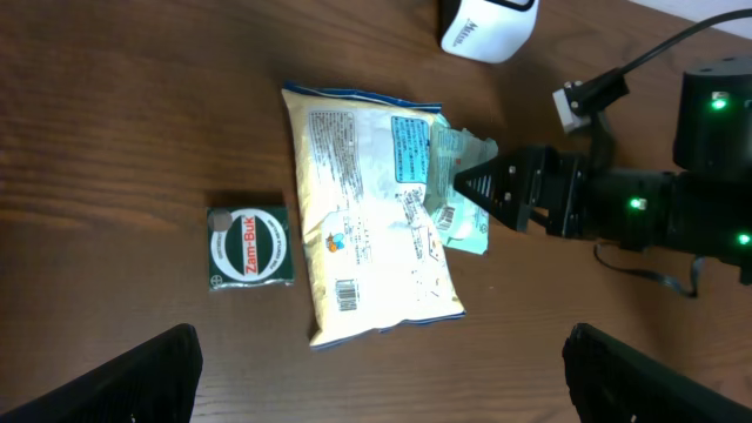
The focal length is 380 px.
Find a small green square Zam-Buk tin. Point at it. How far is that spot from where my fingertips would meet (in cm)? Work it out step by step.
Where the fingertips would meet: at (375, 347), depth ≈ 9.5 cm
Small green square Zam-Buk tin: at (249, 229), depth ≈ 29.4 cm
Forward = object depth - fingertip depth = 29.4 - 9.5 = 19.9 cm
Right of the fingertips ≈ -9.9 cm
Down from the fingertips ≈ -2.0 cm
Straight-line distance = √(forward² + right² + down²) = √(19.9² + (-9.9)² + (-2.0)²) = 22.3 cm
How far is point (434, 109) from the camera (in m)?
0.334
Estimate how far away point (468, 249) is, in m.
0.368
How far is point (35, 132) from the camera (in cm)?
27.8
